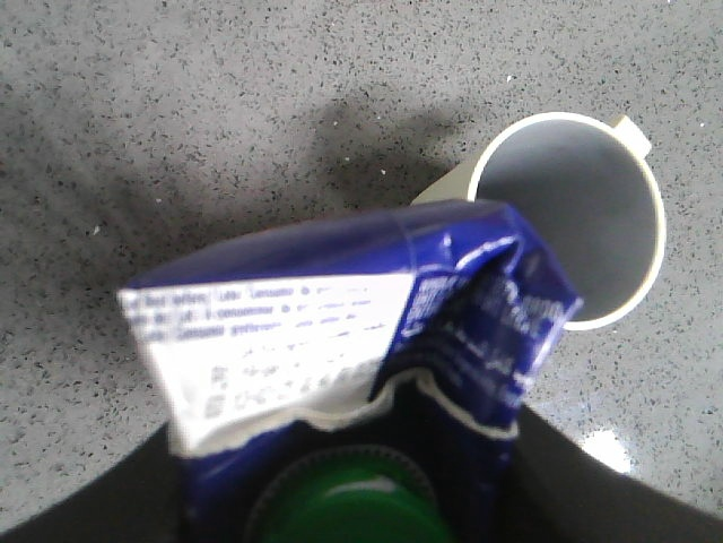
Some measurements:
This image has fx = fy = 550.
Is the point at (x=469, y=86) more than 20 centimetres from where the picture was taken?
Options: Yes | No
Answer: Yes
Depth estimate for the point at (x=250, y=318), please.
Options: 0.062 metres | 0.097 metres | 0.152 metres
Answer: 0.062 metres
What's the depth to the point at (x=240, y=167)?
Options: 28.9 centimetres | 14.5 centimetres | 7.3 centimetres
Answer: 28.9 centimetres
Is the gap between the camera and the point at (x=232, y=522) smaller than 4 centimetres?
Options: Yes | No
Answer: No
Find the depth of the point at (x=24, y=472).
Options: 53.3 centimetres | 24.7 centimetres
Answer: 24.7 centimetres
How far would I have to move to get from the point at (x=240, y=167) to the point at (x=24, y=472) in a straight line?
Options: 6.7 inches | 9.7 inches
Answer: 6.7 inches
